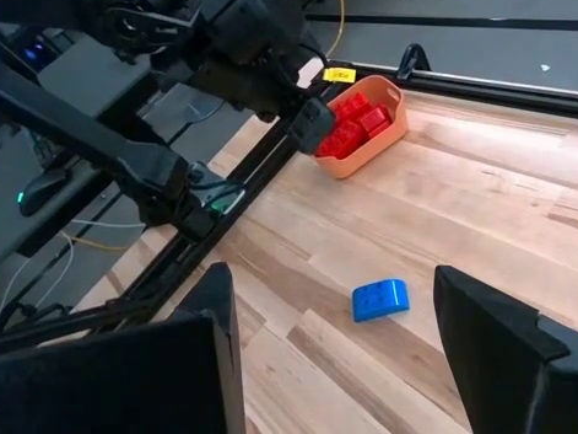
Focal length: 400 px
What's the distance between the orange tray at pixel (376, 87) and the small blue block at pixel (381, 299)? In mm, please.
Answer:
331mm.
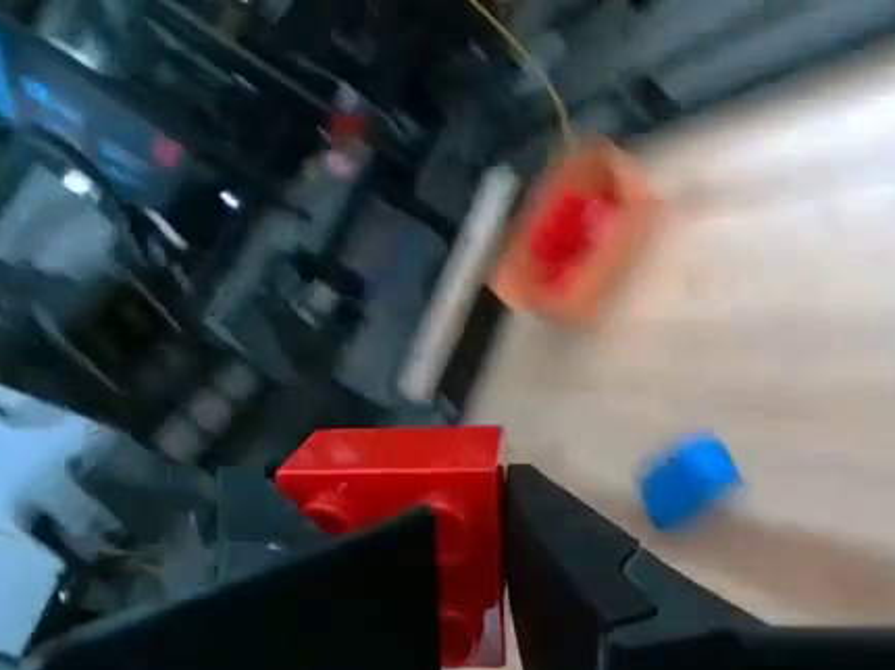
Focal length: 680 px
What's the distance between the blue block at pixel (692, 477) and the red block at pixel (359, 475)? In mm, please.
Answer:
340mm.
